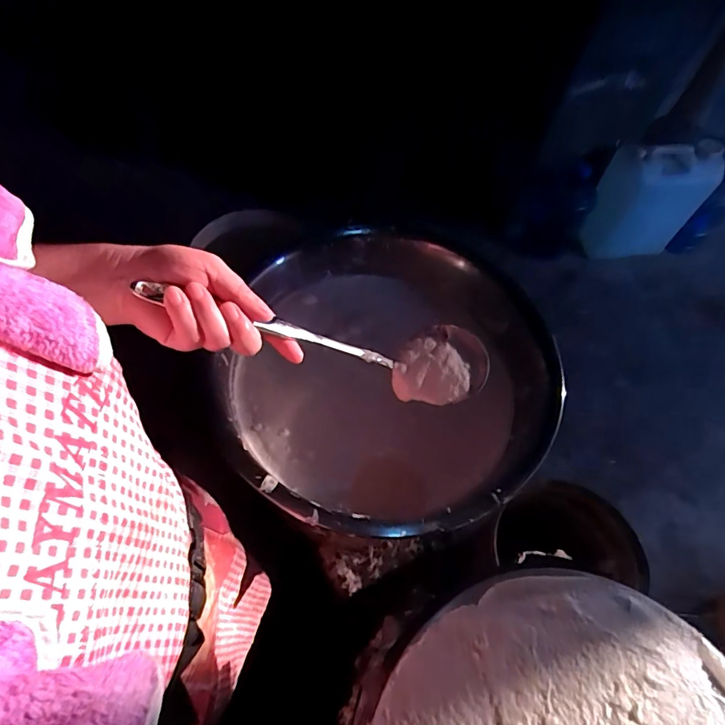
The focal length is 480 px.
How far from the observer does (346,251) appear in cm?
96.3

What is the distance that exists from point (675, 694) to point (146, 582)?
1.598 feet

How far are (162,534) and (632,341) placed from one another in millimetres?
1822

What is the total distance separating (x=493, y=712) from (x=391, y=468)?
38.0 centimetres

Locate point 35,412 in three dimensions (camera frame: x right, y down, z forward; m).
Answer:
(-0.160, 0.024, 0.234)

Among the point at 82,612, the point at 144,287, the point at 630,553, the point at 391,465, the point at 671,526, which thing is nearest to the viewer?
the point at 82,612

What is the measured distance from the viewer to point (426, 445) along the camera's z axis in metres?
0.773

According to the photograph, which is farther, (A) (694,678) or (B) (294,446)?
(B) (294,446)

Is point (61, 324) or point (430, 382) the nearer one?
point (61, 324)

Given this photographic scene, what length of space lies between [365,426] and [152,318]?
47.6 centimetres

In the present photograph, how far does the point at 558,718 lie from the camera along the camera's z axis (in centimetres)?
42.7

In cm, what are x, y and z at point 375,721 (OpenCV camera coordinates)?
(1.2, 31.5, 41.9)

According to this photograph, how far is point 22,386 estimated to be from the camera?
231 mm

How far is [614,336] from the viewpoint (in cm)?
172.6

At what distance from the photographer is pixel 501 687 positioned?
43.6 centimetres

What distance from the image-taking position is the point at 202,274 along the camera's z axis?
0.377 meters

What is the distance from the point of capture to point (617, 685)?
0.447 metres

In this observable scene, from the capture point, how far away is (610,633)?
47.2 centimetres

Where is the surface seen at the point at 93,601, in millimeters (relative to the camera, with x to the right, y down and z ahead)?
(-133, 118, 236)

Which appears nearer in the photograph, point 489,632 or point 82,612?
point 82,612

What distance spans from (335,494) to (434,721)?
1.225 feet

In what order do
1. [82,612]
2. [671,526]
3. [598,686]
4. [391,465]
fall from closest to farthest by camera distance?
[82,612] → [598,686] → [391,465] → [671,526]

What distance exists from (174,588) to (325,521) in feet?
1.028
